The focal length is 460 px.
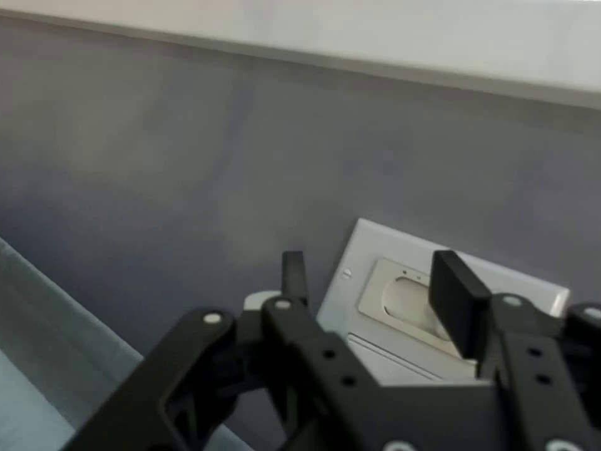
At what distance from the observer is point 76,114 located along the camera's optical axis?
41.4 centimetres

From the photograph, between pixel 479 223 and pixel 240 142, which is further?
pixel 240 142

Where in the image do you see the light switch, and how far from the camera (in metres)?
[404, 301], 0.244 metres

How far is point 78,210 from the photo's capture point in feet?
1.24

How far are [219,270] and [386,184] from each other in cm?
12.3

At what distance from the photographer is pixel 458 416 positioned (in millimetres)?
88

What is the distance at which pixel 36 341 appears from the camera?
31.5 cm

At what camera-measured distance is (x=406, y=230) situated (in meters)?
0.26

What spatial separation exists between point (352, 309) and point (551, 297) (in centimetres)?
9.6

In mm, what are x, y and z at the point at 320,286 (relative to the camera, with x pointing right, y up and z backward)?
(12, -36, -273)

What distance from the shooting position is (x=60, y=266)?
36.8 cm

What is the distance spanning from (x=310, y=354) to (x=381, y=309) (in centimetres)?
15.8

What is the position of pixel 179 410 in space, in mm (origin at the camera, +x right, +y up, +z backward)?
(-24, -36, -89)

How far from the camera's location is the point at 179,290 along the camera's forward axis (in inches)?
12.39

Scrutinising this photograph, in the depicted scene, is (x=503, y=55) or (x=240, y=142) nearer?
(x=503, y=55)

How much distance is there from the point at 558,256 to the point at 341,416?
0.19 meters

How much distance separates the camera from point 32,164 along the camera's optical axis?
41.9cm

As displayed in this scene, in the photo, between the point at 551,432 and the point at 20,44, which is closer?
the point at 551,432
